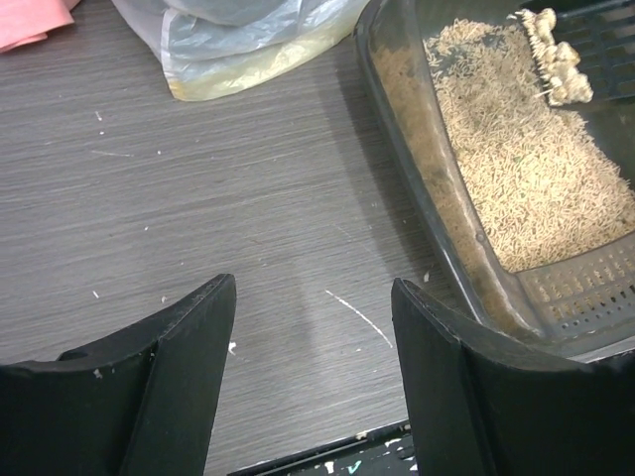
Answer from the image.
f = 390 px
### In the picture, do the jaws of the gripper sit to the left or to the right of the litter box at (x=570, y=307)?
left

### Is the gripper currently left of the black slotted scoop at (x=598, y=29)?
Yes

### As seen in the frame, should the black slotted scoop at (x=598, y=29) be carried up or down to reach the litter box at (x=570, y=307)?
down

